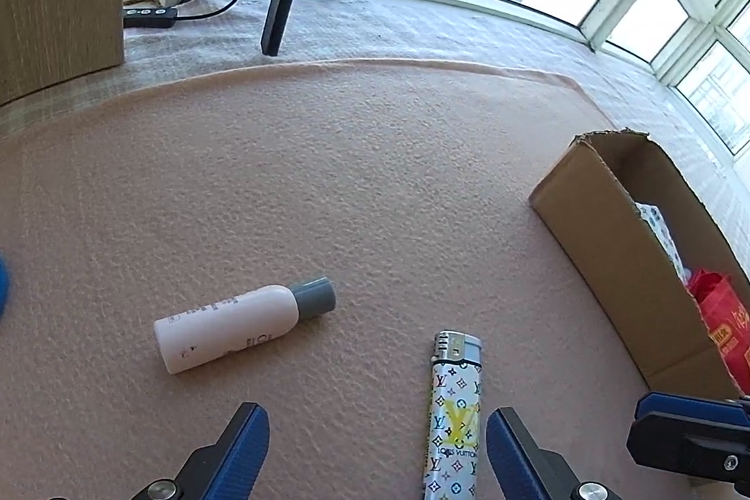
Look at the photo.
<question>Starting at the small white bottle located at (196,336) and applying the offset to the patterned lighter twice, on which side of the patterned lighter do you land, right or left?</question>
<answer>right</answer>
<question>Is it wrong to say the patterned lighter isn't to the right of the small white bottle located at (196,336)?</question>
<answer>yes</answer>
